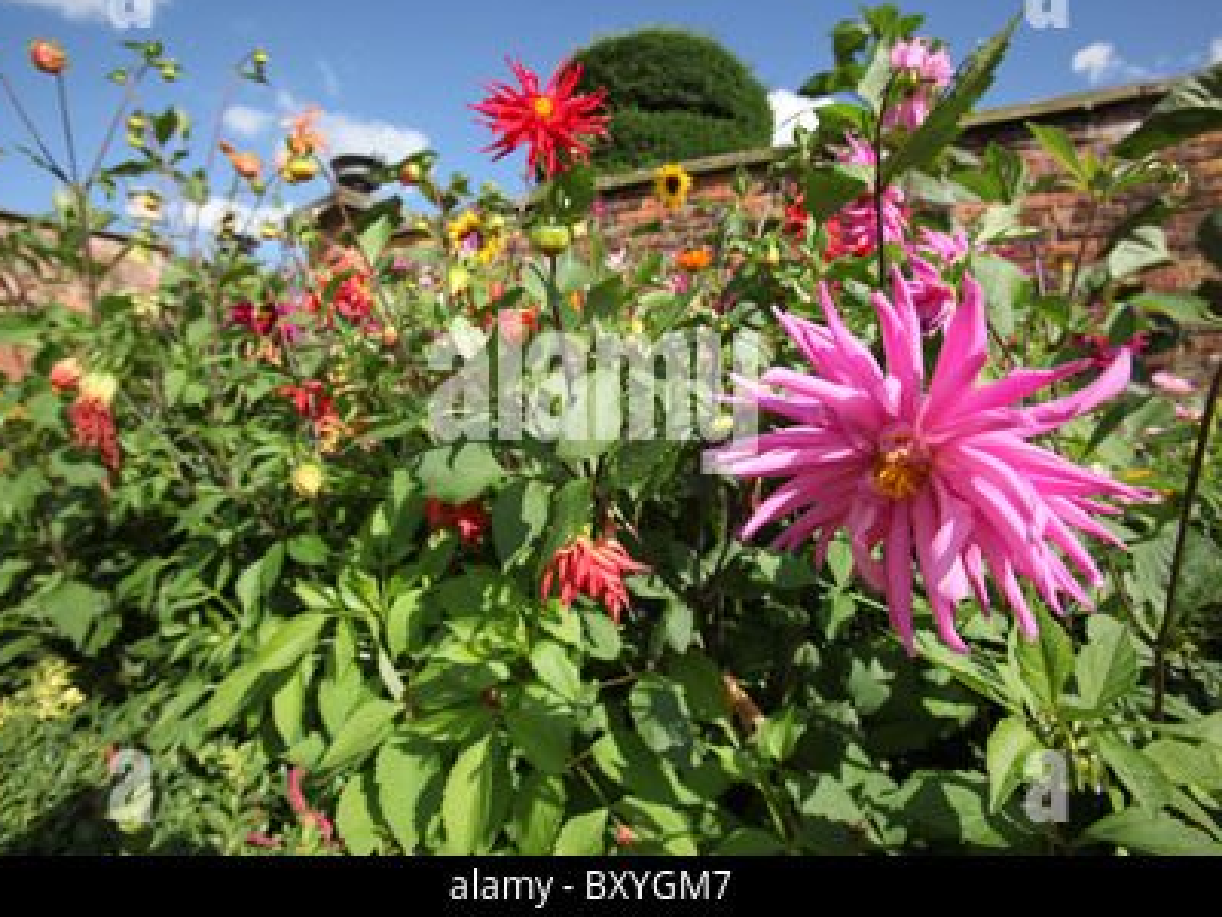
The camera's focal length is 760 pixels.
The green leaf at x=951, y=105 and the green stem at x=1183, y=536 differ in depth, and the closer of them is the green leaf.
